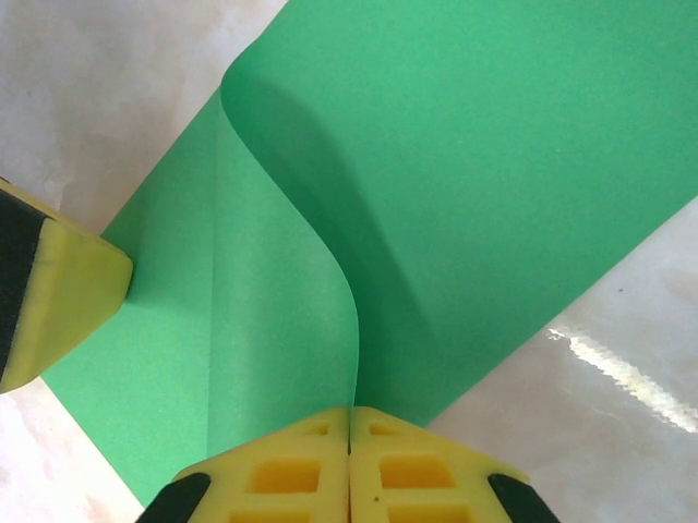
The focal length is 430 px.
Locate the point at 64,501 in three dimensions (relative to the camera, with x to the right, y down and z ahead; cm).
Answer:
(-8.5, 7.0, 12.6)

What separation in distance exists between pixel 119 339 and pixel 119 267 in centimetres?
2.3

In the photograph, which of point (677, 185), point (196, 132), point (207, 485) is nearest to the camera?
point (207, 485)

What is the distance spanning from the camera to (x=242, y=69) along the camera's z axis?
0.343 feet

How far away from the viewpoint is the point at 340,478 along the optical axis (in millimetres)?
62

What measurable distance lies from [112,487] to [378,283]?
0.098 metres

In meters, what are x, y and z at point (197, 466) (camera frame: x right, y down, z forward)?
(-0.024, 0.031, 0.066)

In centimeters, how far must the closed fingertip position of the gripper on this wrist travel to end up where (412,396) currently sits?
1.6

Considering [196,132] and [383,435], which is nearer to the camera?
[383,435]

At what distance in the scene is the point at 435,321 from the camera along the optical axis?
97mm

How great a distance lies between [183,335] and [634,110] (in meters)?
0.116

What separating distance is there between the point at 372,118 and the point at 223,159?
0.123 feet

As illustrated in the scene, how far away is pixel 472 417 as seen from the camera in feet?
0.323

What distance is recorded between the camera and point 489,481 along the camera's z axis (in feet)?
0.200

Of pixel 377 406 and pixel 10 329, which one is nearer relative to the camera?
pixel 10 329

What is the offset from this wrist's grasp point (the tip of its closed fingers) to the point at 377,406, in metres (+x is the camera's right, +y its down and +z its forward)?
(0.006, -0.002, 0.008)

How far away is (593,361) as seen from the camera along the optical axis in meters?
0.092

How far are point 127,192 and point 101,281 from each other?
0.028 metres

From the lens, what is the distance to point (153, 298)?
114mm

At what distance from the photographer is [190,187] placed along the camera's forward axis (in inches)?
4.30

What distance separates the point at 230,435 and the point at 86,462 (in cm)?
5.1

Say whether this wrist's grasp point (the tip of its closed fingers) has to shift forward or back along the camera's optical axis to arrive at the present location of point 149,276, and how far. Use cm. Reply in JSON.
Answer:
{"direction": "forward", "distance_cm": 2.0}

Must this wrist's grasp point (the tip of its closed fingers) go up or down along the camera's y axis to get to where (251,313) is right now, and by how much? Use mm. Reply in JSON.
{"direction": "up", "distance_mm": 24}

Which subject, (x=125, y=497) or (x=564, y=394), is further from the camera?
(x=125, y=497)

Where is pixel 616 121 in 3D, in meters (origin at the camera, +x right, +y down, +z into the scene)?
(0.055, -0.030, 0.088)

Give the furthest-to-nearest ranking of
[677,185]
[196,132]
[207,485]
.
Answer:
[196,132]
[677,185]
[207,485]

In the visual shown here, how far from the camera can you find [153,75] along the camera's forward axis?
0.365 feet
